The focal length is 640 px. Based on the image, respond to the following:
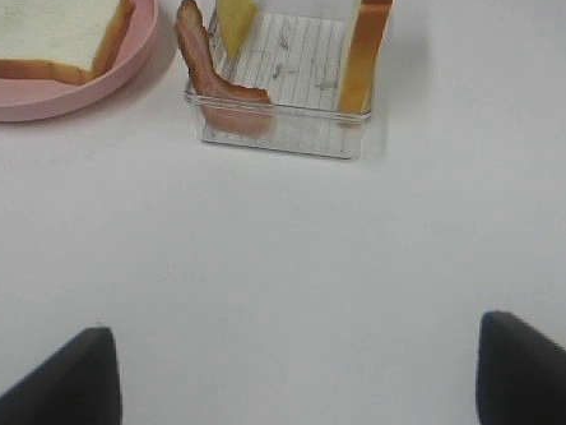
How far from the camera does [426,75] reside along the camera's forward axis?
0.524 meters

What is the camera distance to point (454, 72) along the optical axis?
52.6cm

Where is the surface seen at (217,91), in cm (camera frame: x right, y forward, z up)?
(-4.6, 44.8, 8.5)

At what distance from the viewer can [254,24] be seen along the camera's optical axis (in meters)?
0.563

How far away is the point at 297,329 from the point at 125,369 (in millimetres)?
100

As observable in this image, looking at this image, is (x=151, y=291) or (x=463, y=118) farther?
(x=463, y=118)

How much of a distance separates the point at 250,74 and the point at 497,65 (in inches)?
8.17

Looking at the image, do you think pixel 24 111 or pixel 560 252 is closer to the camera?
pixel 560 252

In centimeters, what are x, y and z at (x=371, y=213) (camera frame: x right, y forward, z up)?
(6.1, 43.4, -0.1)

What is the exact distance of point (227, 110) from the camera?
0.443 metres

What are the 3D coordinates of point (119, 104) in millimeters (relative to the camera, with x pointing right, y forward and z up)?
(-127, 496, 84)

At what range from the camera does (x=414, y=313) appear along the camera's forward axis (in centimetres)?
38.8

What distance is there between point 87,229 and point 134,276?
0.051m

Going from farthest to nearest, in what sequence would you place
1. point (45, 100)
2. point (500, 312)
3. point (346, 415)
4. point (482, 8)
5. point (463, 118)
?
point (482, 8)
point (463, 118)
point (45, 100)
point (500, 312)
point (346, 415)

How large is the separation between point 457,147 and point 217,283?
0.209 metres

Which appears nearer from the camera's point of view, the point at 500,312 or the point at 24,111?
the point at 500,312

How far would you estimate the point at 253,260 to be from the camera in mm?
409

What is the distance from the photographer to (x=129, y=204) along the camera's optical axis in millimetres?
436

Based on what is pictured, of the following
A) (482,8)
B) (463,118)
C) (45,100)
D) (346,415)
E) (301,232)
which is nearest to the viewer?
(346,415)

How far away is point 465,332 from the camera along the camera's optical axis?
0.381 m

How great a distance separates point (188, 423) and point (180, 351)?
0.042 m

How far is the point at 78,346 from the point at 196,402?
0.851ft

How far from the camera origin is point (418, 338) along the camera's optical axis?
1.241ft
